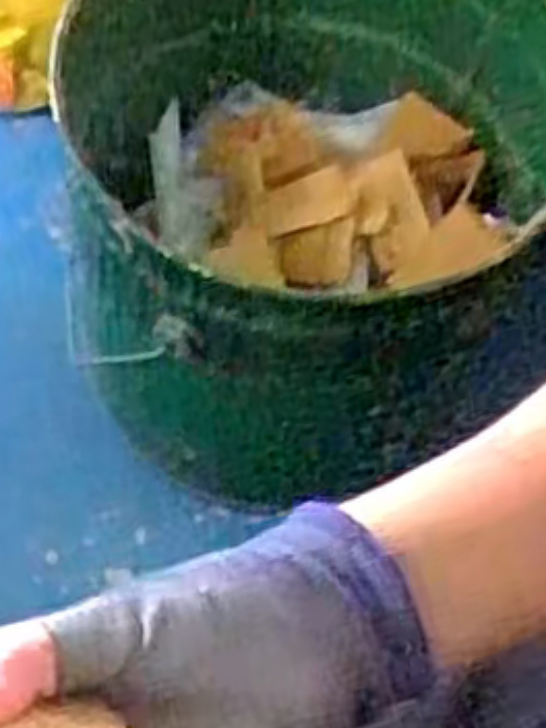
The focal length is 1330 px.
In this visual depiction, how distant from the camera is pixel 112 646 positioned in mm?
339

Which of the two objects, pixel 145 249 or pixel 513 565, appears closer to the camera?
pixel 513 565

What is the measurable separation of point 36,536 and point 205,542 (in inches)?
4.72

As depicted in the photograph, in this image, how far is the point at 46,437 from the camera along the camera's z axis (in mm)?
960

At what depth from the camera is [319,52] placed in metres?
0.925

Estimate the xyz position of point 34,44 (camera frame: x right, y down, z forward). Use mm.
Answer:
(-172, -228, 974)

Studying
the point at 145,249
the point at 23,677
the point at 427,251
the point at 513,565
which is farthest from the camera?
the point at 427,251

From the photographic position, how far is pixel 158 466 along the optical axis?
94.3 centimetres

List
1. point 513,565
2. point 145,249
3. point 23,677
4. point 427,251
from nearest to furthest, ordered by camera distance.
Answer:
1. point 23,677
2. point 513,565
3. point 145,249
4. point 427,251

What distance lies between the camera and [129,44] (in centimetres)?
88.7

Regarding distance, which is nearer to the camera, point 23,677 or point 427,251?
point 23,677

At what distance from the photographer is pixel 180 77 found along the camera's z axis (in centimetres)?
91.4

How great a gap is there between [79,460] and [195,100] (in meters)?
0.262

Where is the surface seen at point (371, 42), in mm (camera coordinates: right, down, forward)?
(63, -212, 924)

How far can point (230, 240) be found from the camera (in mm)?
866

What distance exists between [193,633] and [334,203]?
547mm

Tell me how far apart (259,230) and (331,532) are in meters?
0.501

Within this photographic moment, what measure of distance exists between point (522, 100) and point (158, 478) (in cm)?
35.8

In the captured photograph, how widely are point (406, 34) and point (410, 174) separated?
113 mm

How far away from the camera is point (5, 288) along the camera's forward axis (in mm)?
1009

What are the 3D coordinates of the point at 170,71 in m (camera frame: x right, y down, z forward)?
(-0.069, -0.193, 0.909)

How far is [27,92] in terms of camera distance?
1051mm
